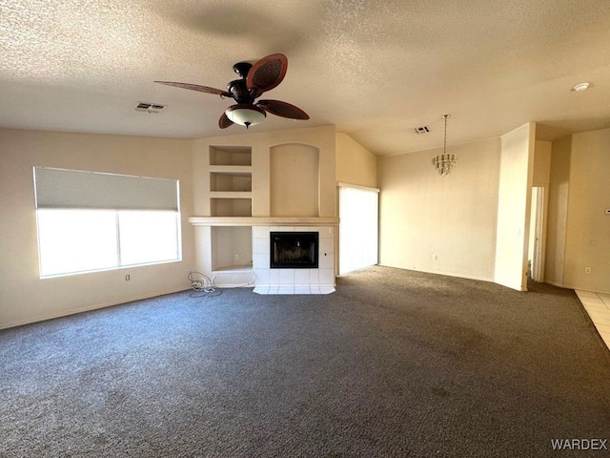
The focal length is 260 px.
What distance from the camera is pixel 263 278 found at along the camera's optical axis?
198 inches

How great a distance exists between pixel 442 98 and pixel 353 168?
2.66 metres

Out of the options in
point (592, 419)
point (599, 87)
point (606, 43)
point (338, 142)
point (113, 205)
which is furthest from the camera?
point (338, 142)

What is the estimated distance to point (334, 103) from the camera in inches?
144

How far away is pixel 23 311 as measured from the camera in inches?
141

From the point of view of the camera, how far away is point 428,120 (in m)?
4.45

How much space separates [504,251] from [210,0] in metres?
6.02

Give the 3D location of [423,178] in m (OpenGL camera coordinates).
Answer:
(2.88, 1.22, -6.39)

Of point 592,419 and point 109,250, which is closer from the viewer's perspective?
point 592,419

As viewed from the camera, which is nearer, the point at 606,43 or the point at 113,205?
the point at 606,43

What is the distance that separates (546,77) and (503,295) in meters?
3.34

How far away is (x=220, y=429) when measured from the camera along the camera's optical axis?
5.70 feet

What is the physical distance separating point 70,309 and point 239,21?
14.7 feet

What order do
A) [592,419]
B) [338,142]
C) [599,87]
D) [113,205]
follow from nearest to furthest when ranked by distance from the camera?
[592,419] → [599,87] → [113,205] → [338,142]

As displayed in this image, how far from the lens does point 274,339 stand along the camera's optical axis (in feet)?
9.82

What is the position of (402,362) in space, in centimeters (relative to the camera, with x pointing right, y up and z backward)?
(94, -127, -252)

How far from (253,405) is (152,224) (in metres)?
3.86

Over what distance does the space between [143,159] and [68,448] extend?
13.2ft

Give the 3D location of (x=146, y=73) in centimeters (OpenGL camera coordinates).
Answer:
(-153, 149, -254)

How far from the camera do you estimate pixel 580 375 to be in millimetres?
2311

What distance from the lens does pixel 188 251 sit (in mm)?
5004

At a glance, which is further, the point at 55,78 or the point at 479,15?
the point at 55,78

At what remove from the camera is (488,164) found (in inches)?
216
